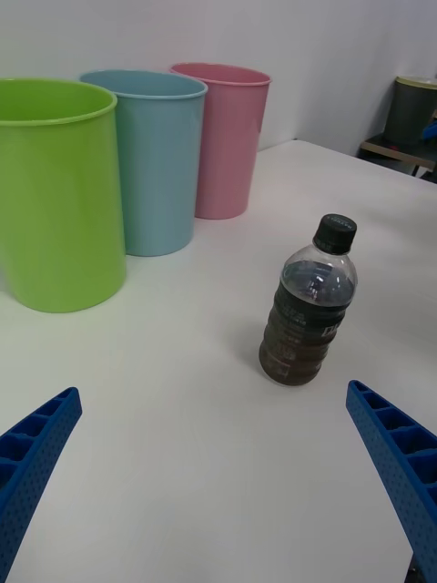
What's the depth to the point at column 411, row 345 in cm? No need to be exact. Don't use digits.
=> Forty-four centimetres
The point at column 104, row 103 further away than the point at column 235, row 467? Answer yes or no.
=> Yes
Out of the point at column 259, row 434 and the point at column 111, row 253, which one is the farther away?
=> The point at column 111, row 253
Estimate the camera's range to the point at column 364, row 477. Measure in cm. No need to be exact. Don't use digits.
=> Thirty-one centimetres
